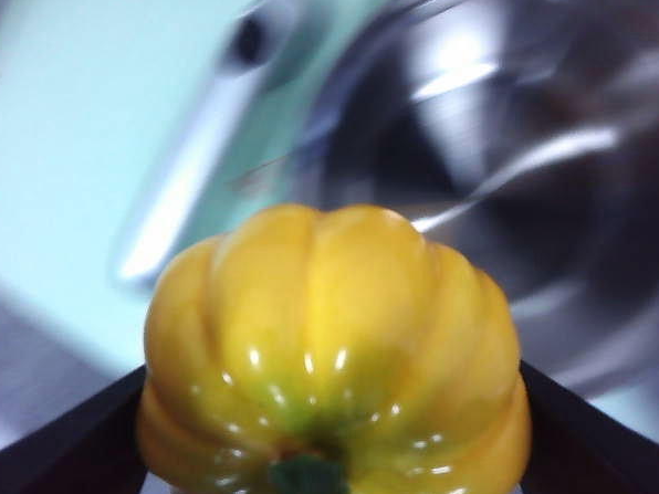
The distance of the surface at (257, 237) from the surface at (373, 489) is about 44 millimetres.
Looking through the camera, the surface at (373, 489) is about 76 millimetres away.
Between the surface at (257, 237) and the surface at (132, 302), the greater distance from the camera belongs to the surface at (132, 302).
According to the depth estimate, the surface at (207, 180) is 215 millimetres from the camera.
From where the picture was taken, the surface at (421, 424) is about 74 millimetres away.
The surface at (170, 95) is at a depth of 239 millimetres.
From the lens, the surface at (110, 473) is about 94 millimetres away.
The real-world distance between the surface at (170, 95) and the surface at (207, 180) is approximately 55 millimetres.
